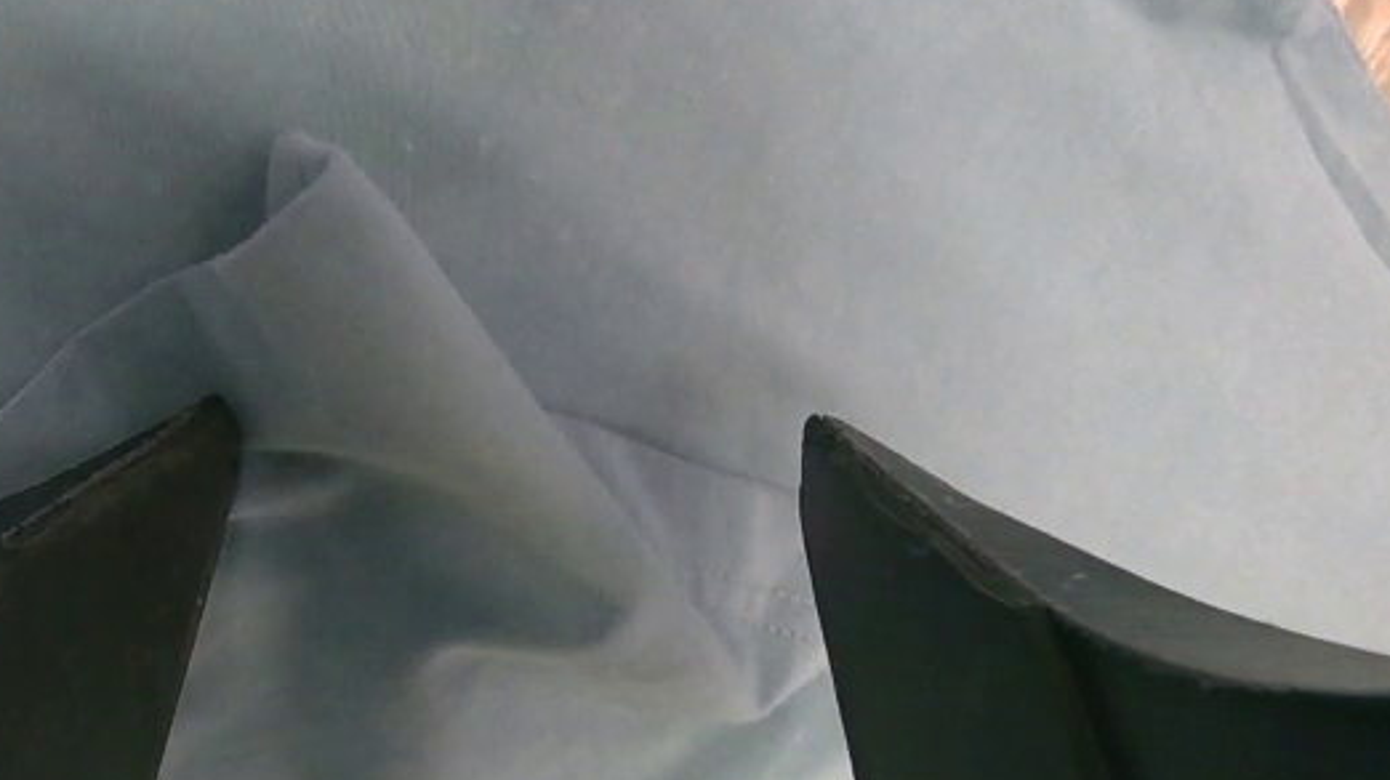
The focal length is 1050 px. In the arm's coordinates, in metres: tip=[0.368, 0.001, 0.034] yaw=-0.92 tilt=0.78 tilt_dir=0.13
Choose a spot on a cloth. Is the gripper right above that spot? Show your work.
Cloth: pixel (789, 43)
Where the gripper would land: (483, 412)
Offset right in the picture ≈ 0.059 m
Offset up in the picture ≈ 0.056 m
Picture right, in the arm's axes = (cos(yaw), sin(yaw)) = (cos(-0.92), sin(-0.92)) = (0.606, -0.796)
Picture up, in the arm's axes = (-sin(yaw), cos(yaw)) = (0.796, 0.606)
Move = offset right × picture right + offset up × picture up = 0.059 × (0.606, -0.796) + 0.056 × (0.796, 0.606) = (0.080, -0.013) m
New position = tip + move = (0.368, 0.001) + (0.080, -0.013) = (0.448, -0.012) m
Distance to move = √(0.080² + (-0.013)²) = 0.081 m
Lined up (within 0.02 m)? 0.081 ≥ 0.02, so no
